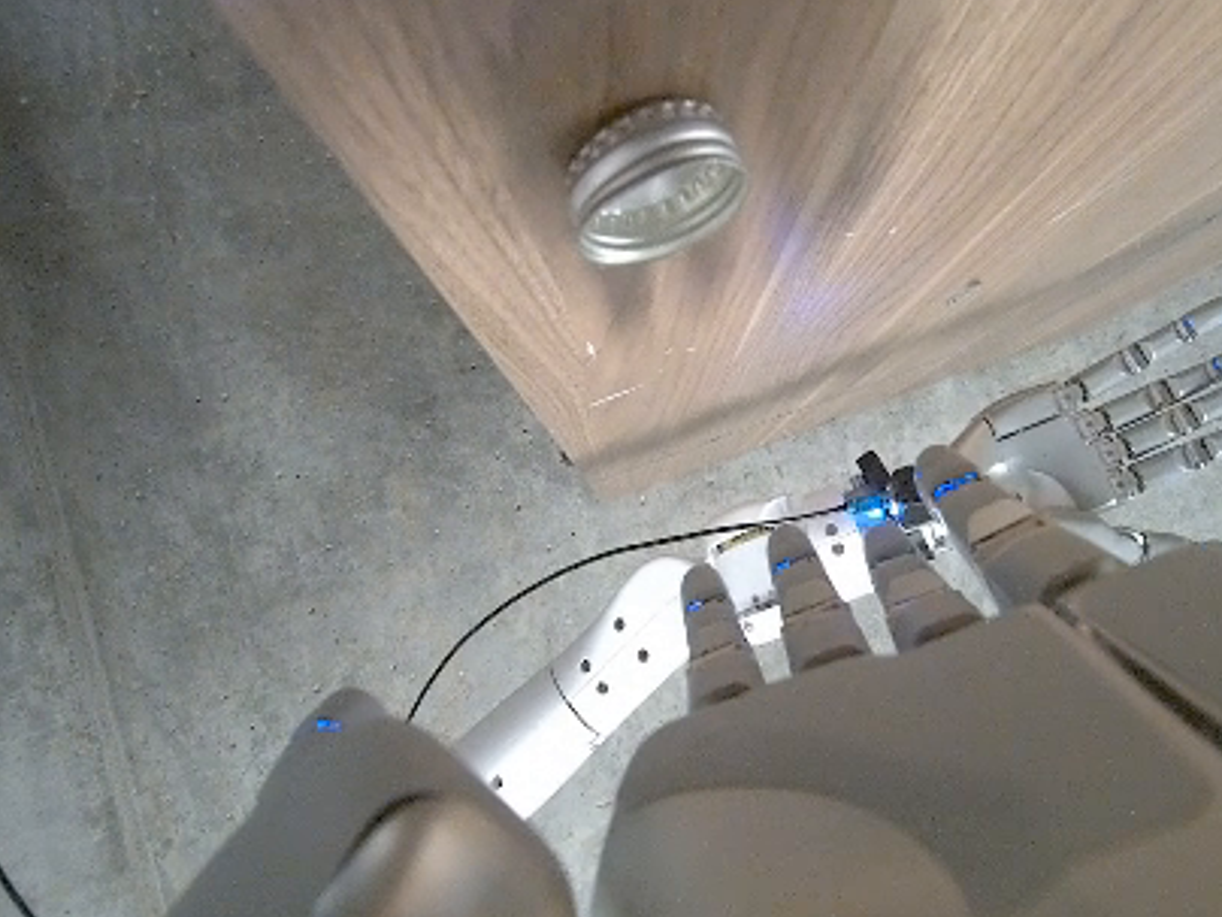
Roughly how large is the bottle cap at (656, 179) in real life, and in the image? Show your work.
Real size ~ 3.4 cm
Edges: (573, 213), (736, 148)
Size in the image = sqrt((736 - 573)**2 + (213 - 148)**2) = 175 px
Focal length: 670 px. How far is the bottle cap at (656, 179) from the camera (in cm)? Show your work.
Distance from the camera = focal length * real size / size in the image = 670 * 3.4 / 175 = 13.0 cm
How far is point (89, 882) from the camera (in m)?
0.819
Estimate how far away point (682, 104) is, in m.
0.130
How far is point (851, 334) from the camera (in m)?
0.406
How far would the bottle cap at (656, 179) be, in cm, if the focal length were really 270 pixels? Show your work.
Distance from the camera = focal length * real size / size in the image = 270 * 3.4 / 175 = 5.2 cm
